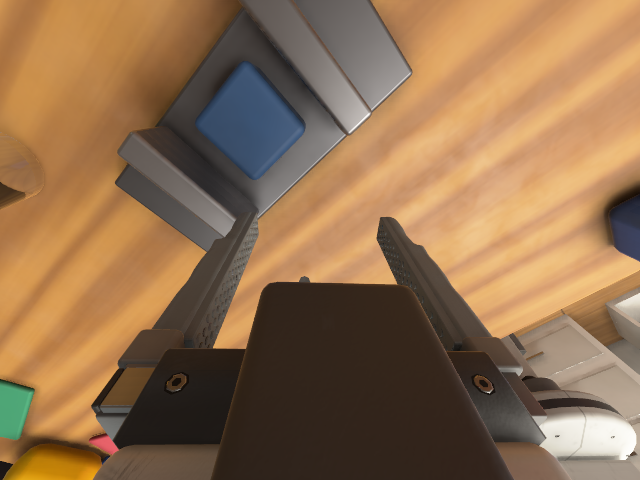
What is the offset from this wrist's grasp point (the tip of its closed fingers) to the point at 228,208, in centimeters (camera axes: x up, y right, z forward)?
(1.2, -6.2, 0.4)

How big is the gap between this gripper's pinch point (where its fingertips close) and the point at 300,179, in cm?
5.3

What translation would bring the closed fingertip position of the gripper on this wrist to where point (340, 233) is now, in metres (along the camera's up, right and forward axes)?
(-0.003, 0.021, 0.077)

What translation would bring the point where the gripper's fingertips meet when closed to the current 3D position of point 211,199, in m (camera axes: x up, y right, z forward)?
(0.017, -0.071, -0.003)

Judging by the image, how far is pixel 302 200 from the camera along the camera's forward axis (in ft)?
0.747

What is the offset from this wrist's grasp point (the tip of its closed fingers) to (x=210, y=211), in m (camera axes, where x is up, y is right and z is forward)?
(0.010, -0.073, 0.001)

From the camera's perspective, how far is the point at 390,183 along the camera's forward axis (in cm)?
22.2

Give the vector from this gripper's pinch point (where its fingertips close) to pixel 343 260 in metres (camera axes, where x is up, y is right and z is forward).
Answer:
(-0.031, 0.025, 0.092)

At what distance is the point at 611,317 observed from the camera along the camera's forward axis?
1.426m

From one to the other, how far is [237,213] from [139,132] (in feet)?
0.238

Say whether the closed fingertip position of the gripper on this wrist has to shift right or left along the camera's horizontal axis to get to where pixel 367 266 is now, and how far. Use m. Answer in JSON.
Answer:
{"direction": "right", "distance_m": 0.051}

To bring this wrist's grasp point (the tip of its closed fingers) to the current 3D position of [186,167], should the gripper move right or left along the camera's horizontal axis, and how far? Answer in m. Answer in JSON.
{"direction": "left", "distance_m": 0.087}

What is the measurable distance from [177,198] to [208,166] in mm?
38

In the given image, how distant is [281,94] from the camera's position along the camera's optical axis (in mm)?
163

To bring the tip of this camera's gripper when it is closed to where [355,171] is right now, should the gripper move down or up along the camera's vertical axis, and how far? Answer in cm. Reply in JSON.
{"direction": "up", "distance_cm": 5.0}

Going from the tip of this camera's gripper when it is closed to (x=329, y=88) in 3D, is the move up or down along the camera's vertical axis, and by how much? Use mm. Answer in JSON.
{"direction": "up", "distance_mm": 75}

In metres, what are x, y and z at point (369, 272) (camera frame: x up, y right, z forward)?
(-0.035, 0.053, 0.269)

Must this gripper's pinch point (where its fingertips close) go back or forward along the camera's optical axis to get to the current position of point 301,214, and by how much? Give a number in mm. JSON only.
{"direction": "forward", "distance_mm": 66}

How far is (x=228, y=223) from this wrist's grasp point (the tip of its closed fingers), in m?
0.063
